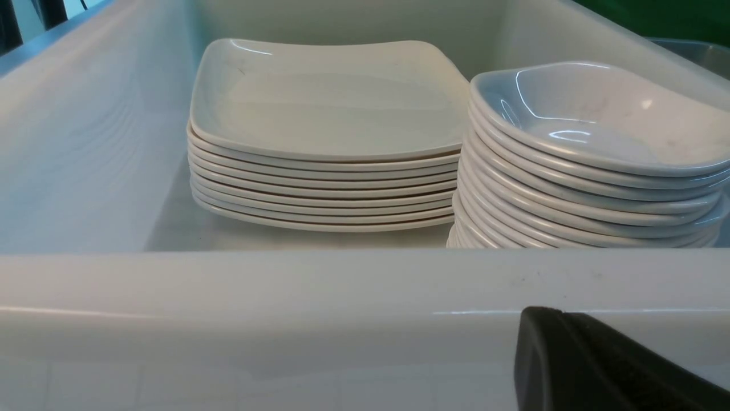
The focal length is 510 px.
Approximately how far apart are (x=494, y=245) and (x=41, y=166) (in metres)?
0.229

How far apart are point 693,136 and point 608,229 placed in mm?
85

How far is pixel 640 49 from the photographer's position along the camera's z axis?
343 millimetres

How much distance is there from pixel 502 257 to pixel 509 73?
194 mm

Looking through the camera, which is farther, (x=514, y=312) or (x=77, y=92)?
(x=77, y=92)

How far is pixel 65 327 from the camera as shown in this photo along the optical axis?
0.129m

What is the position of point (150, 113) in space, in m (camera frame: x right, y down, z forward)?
(-0.168, -0.076, 0.401)

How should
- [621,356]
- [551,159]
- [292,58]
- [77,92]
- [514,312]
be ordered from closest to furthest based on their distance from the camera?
[621,356] < [514,312] < [551,159] < [77,92] < [292,58]

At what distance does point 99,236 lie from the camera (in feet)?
1.032

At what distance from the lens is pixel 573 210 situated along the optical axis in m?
0.228

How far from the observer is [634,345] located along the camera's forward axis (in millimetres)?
100

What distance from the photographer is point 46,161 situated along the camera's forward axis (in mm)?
259

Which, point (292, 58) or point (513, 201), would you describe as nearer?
point (513, 201)

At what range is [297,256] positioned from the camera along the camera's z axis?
14.6 centimetres

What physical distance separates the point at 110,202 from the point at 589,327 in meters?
0.308

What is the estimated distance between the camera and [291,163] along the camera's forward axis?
1.122ft

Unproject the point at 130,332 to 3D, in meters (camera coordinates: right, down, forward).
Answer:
(-0.059, 0.030, 0.130)

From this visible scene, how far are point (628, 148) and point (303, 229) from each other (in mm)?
211

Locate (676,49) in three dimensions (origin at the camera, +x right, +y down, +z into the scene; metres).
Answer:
(0.361, -0.190, 0.604)

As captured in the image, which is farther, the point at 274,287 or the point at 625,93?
the point at 625,93

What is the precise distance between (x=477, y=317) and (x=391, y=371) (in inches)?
1.08

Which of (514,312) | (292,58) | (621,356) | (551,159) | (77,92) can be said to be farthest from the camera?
(292,58)

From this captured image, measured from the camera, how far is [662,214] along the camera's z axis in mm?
225
